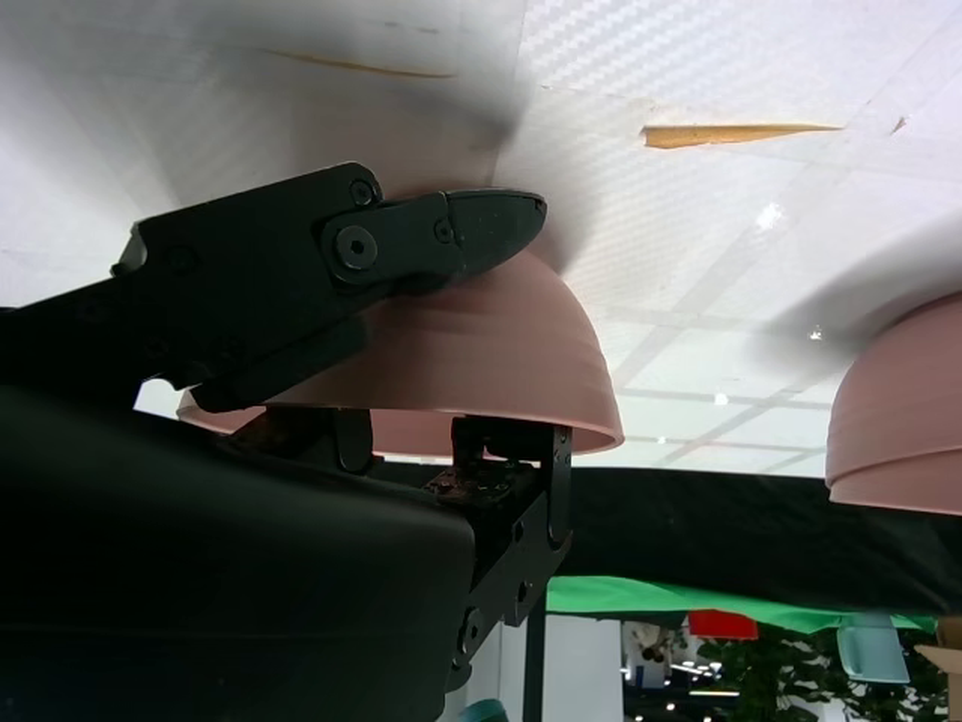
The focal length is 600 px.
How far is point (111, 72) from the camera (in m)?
0.126
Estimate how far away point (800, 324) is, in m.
0.235
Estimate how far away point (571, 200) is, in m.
0.165
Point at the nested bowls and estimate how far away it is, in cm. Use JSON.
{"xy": [902, 423], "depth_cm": 19.2}
